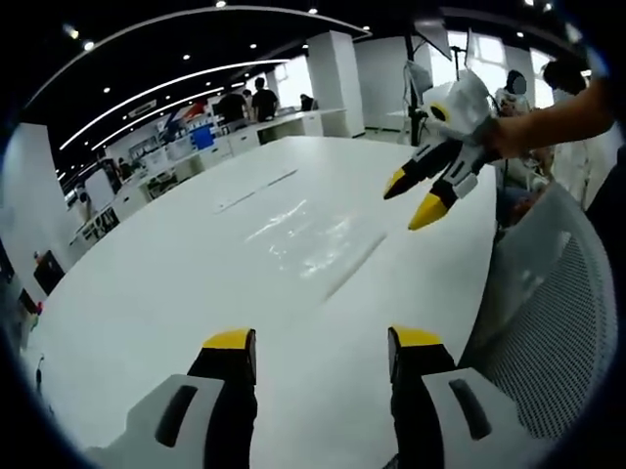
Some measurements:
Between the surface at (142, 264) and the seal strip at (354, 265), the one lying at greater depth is the surface at (142, 264).
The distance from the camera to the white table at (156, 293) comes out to 296mm.
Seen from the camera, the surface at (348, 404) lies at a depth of 150mm.
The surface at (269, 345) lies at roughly 214mm from the camera.
